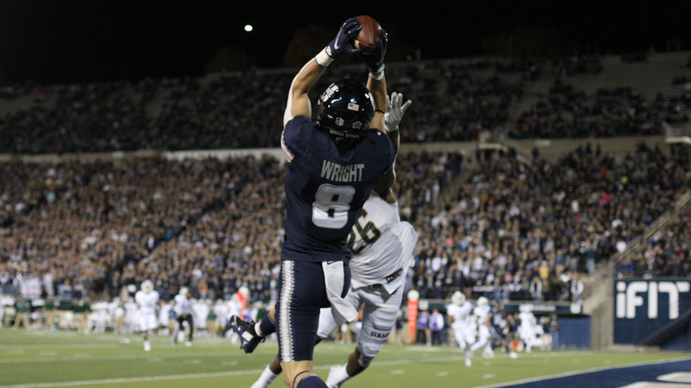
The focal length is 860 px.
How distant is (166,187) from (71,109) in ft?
40.0

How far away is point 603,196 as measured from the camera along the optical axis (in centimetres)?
2866

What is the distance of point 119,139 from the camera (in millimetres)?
43405

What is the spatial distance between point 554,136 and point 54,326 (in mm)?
20517

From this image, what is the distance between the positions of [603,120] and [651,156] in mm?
3685

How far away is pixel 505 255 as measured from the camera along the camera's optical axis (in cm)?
2665

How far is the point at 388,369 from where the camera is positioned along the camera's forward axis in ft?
49.0

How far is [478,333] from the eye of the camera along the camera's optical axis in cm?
2216

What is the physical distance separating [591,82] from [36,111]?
2976 centimetres

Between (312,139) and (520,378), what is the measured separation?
30.2 ft

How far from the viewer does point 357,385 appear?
11.5 metres

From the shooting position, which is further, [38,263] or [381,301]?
[38,263]

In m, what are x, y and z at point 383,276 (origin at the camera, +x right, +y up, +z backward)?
(0.34, -0.74, -7.77)

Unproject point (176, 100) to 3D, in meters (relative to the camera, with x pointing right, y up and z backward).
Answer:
(-8.89, 4.93, -45.27)

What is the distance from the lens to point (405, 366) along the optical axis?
1576 cm

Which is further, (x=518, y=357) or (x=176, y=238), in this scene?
(x=176, y=238)

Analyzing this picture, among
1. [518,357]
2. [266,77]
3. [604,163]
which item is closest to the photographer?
[518,357]

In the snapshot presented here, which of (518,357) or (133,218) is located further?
(133,218)

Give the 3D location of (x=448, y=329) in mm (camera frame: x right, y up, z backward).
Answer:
(3261, -4319, -27294)

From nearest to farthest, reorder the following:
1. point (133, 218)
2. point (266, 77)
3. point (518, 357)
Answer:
point (518, 357), point (133, 218), point (266, 77)

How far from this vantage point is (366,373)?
13.8 metres

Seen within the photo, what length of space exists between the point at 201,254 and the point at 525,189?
1228 centimetres

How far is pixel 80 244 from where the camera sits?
35898 mm
